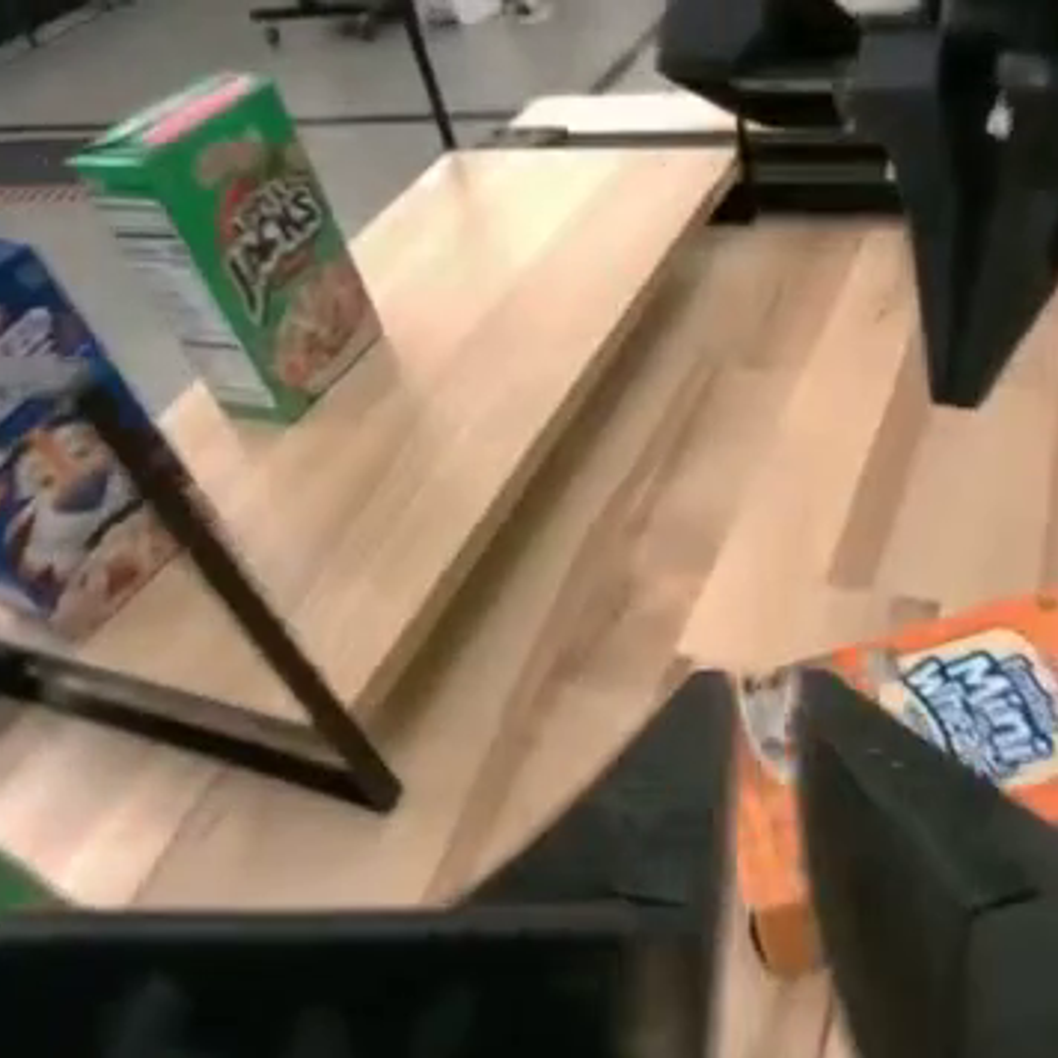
the green cereal box at (200, 173) range from camera = 35.6 centimeters
the green cereal box at (200, 173) span across = 7.9 centimeters
